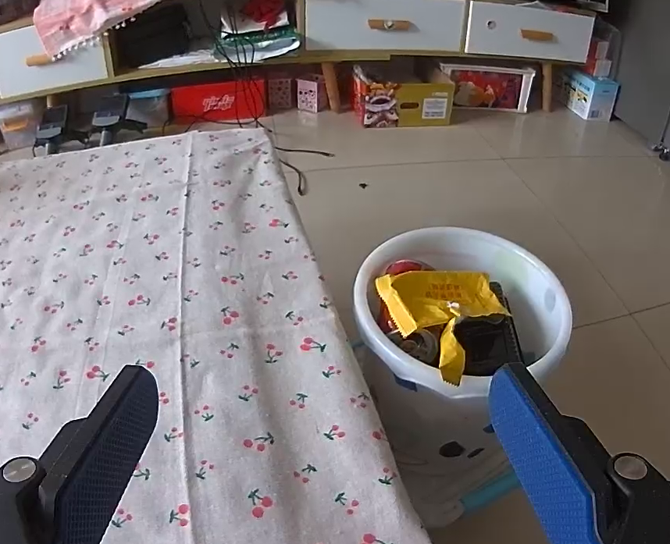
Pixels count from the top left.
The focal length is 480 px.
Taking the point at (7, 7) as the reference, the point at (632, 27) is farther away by twenty-seven centimetres.
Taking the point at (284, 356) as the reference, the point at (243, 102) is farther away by one hundred centimetres.
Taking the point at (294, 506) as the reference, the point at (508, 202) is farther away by eighty-two centimetres.
